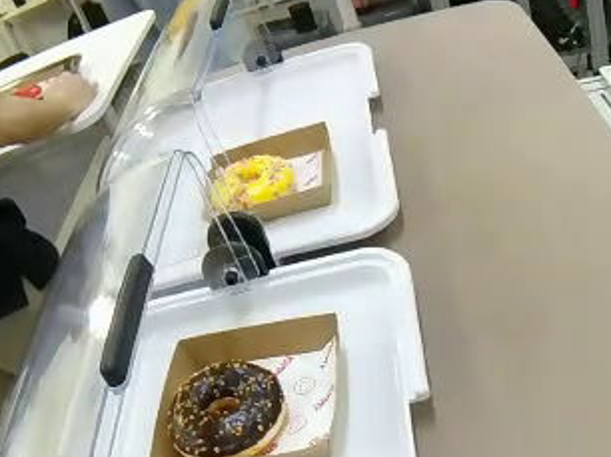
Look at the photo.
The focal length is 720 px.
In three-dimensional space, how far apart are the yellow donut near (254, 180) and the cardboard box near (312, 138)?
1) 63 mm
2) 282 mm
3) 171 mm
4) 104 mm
4) 104 mm
